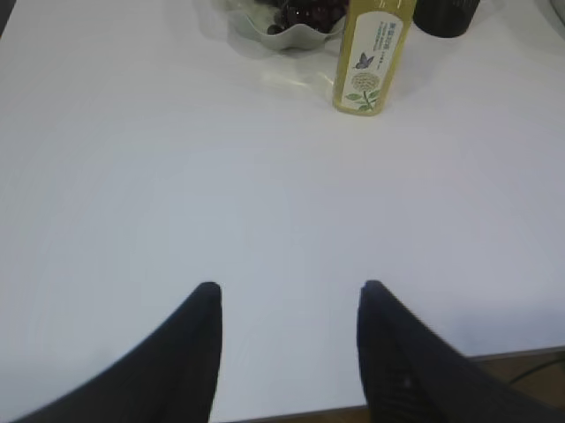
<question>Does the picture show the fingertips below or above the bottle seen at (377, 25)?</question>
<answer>below</answer>
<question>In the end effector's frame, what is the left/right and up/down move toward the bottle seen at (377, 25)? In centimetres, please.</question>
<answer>7.7 cm right and 7.5 cm up</answer>
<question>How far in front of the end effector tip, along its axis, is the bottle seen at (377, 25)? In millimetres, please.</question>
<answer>302 mm</answer>
